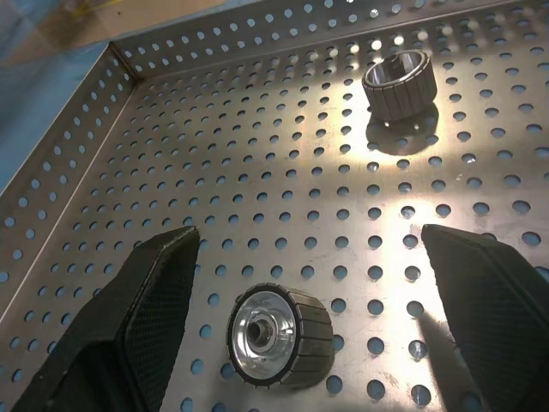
Between the point at (425, 332) and the point at (194, 75), which is at greater depth? Reply in plain English.
Looks like the point at (194, 75).

Estimate how far the point at (425, 332) lies from the point at (378, 15) in the physical scene. Reply in plain English.
I'd say 216 mm.

how far away is the point at (453, 16) from the camera in this shot
Reply in plain English.
It's about 218 mm away.

Quick check: how far is the point at (304, 106) from the point at (79, 160)? Reply in plain English.
roughly 174 mm

Okay, the point at (79, 160) versus the point at (359, 318): which one's closer to the camera? Reply in plain English.
The point at (359, 318) is closest.

